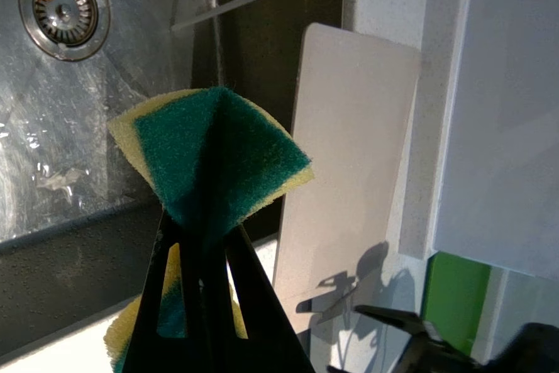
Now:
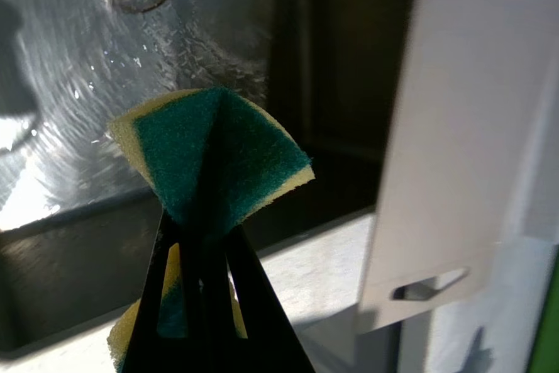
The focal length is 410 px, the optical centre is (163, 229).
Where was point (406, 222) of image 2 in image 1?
[304, 247]
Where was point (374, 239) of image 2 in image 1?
[279, 262]
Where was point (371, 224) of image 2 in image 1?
[277, 248]
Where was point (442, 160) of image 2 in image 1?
[329, 195]
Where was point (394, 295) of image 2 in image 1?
[299, 309]
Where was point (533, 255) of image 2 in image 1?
[409, 270]
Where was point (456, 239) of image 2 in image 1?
[346, 260]
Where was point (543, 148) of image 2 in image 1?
[408, 184]
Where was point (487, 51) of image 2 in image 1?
[357, 109]
